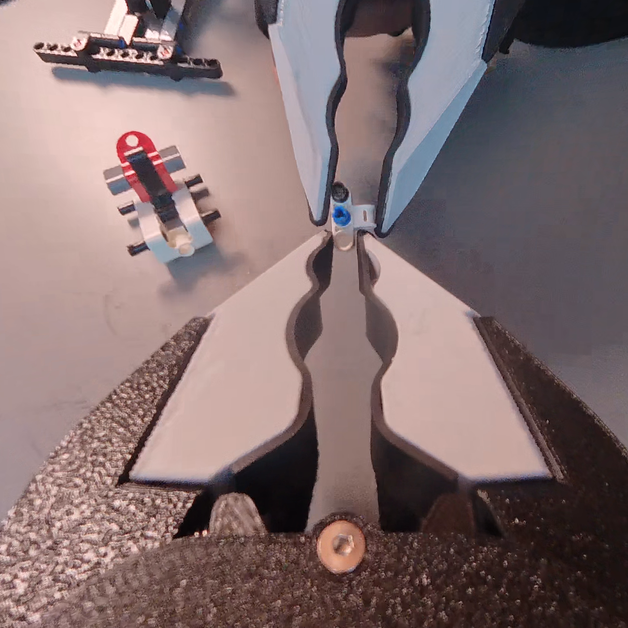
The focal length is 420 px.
Seen from the camera, the point at (x=102, y=288) lies at a depth of 7.5in.
Seen from the camera, the point at (x=226, y=200) lies at a depth of 8.0in.
Seen from the camera, the point at (x=24, y=165) lies at a depth of 8.6in.
